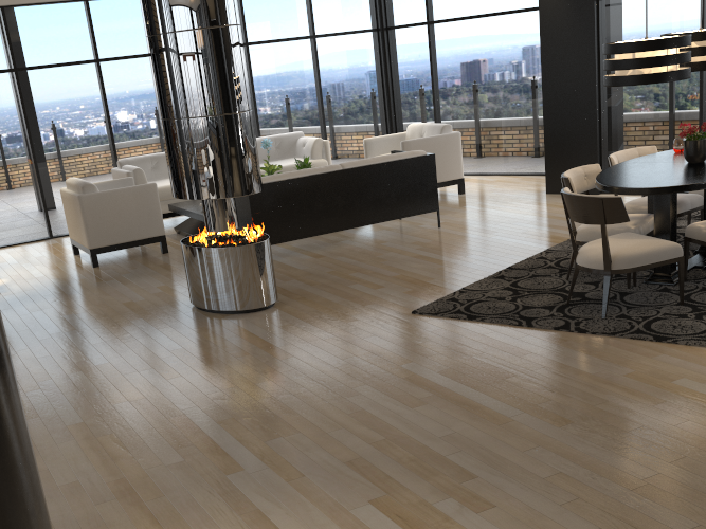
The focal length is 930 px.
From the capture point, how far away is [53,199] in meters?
11.8

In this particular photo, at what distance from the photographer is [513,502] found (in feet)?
12.4

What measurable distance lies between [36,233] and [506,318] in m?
7.43

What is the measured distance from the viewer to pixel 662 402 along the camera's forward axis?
15.2 feet

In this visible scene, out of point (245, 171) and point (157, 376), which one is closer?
point (157, 376)

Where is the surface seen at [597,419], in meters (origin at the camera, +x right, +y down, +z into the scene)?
(1.19, 0.75, 4.51)

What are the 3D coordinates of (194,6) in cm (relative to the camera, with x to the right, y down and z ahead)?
(-110, -177, 670)

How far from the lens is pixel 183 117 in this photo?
6950mm

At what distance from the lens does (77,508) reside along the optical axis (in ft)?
13.6

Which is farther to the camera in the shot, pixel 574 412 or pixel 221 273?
pixel 221 273

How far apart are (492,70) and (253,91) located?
315cm

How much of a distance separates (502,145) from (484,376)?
786cm

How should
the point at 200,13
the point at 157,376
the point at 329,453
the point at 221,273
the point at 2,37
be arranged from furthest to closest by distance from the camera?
1. the point at 2,37
2. the point at 221,273
3. the point at 200,13
4. the point at 157,376
5. the point at 329,453

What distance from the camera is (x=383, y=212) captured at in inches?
369

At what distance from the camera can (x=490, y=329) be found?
6.12 metres

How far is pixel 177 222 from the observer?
1192 cm

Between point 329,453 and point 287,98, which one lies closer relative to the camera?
point 329,453

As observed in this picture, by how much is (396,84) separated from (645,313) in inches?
323

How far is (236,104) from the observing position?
6.88 m

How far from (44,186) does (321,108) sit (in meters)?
3.89

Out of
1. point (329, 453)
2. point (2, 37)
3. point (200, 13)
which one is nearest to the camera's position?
point (329, 453)

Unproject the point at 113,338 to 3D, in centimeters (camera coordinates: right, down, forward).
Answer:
(-178, 55, 692)

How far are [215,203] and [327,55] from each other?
649 cm
